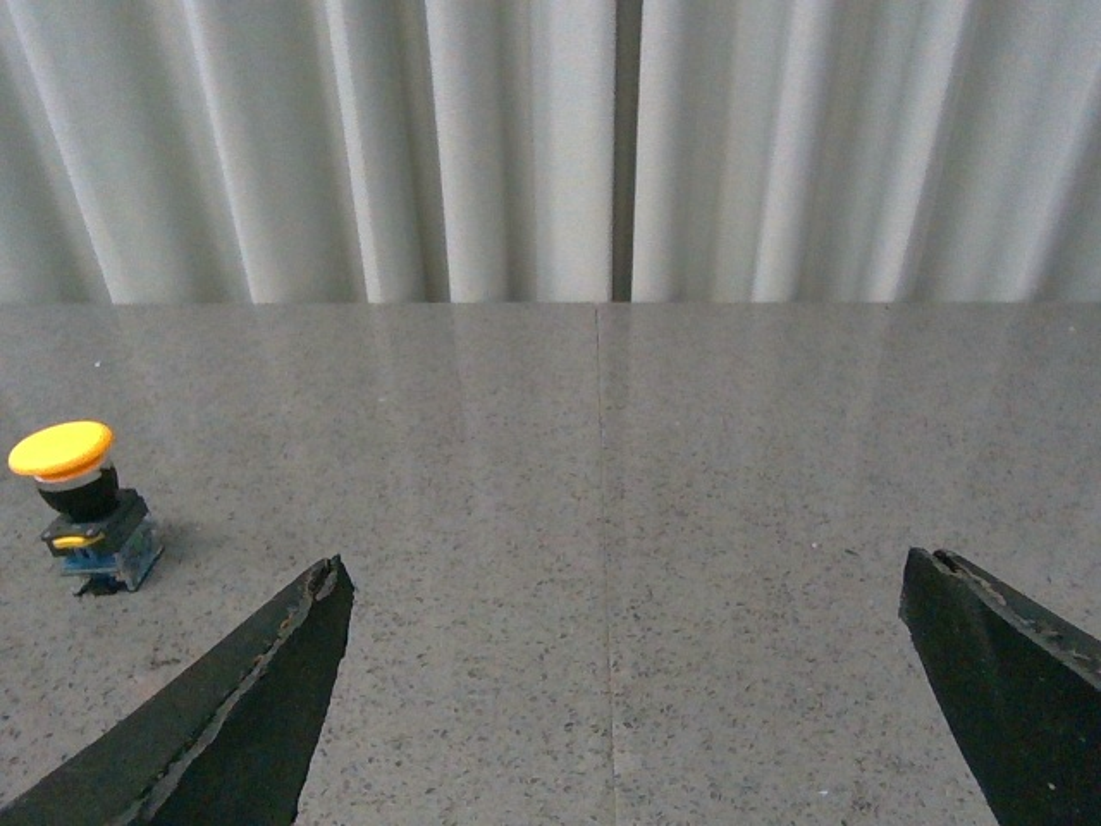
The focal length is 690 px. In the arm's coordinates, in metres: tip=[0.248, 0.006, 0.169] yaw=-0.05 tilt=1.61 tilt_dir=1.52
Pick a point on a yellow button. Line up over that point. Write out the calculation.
Yellow button: pixel (78, 503)
Where the gripper would land: below the image
Error right in the image: about -0.219 m
Error up in the image: about 0.168 m
Image right, in the arm's axes = (cos(yaw), sin(yaw)) = (cos(-0.05), sin(-0.05)) = (0.999, -0.050)
Image up, in the arm's axes = (-sin(yaw), cos(yaw)) = (0.050, 0.999)
Move = error right * image right + error up * image up = -0.219 * (0.999, -0.050) + 0.168 * (0.050, 0.999) = (-0.210, 0.179) m
Goal = tip + move = (0.248, 0.006) + (-0.210, 0.179) = (0.038, 0.185) m
Length of the move = sqrt((-0.210)^2 + 0.179^2) = 0.276 m
Already lined up (within 0.02 m)? 0.276 >= 0.02, so no
